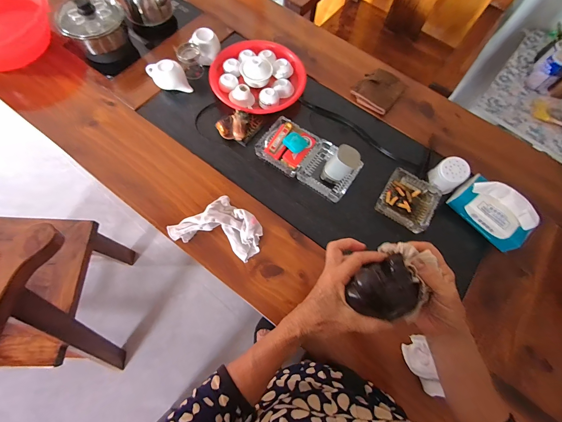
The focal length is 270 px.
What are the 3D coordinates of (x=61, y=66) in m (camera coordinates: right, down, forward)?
(-0.609, -0.401, 0.755)

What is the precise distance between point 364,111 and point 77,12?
793 mm

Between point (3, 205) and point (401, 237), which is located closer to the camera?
point (401, 237)

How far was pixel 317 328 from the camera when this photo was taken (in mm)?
312

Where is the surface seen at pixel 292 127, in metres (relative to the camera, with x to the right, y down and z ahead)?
(0.029, -0.204, 0.666)

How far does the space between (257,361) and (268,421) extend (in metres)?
0.062

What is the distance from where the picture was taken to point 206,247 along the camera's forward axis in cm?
59.4

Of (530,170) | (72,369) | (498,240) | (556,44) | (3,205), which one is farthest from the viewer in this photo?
(3,205)

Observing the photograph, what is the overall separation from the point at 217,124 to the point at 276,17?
1.557ft

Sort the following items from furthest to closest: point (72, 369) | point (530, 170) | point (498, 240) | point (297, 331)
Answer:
point (72, 369)
point (530, 170)
point (498, 240)
point (297, 331)

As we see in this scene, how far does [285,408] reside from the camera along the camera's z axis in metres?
0.302

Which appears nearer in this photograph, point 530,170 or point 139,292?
point 530,170

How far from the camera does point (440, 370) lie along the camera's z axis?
359mm

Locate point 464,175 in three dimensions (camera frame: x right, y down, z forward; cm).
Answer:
(40.5, -7.9, 60.1)

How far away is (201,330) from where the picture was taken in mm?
1207

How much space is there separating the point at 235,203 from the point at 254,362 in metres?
0.381

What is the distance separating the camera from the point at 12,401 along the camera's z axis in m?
1.051

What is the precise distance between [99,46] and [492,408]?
1.080 meters

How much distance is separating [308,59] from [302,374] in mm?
808

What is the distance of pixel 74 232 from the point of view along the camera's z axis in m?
0.905

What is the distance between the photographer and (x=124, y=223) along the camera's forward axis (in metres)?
1.295

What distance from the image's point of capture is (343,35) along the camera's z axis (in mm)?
1349

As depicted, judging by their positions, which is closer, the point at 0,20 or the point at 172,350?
the point at 0,20
